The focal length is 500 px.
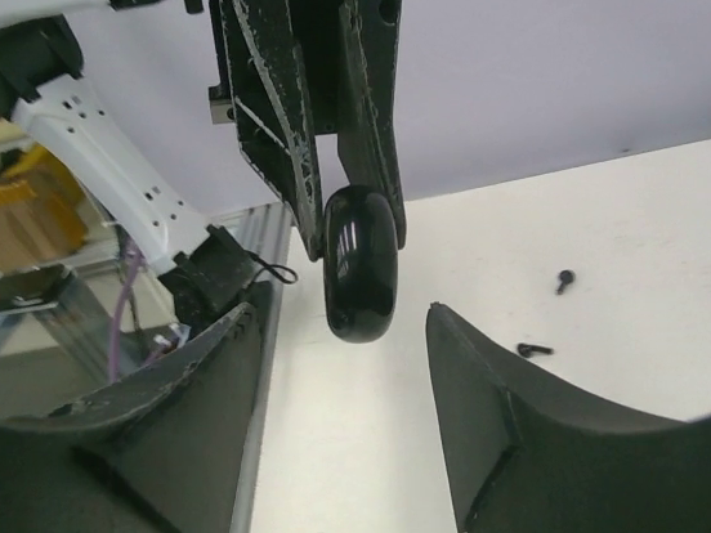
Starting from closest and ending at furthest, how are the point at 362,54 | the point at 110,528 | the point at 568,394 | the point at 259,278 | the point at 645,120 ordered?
the point at 110,528 < the point at 568,394 < the point at 362,54 < the point at 259,278 < the point at 645,120

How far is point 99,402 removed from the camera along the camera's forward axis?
3.01 inches

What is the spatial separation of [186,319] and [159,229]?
4.02 inches

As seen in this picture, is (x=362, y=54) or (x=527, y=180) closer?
(x=362, y=54)

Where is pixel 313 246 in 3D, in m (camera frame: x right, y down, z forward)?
(-0.014, -0.007, 0.167)

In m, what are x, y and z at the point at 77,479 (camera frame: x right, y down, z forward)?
(-0.029, 0.022, 0.052)

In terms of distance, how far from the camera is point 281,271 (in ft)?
2.24

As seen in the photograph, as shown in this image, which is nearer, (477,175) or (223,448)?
(223,448)

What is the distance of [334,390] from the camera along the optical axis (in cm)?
50.8

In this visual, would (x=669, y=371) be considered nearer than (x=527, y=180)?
Yes

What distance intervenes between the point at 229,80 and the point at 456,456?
15.8 cm

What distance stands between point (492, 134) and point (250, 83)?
2.098ft

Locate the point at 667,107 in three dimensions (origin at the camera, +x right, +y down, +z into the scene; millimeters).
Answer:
(465, -237, 740)

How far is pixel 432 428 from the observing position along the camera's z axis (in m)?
0.45

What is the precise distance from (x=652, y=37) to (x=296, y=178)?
0.72 meters

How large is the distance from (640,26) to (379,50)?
2.213ft

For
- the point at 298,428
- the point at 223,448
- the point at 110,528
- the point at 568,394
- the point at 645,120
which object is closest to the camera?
the point at 110,528

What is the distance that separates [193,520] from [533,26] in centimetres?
73.7

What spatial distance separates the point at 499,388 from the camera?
0.09 metres

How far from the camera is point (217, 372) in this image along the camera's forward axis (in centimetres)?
9.9

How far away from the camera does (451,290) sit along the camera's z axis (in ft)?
1.90

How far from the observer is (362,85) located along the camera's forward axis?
16.8cm

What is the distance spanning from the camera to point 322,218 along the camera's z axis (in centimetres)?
16.4
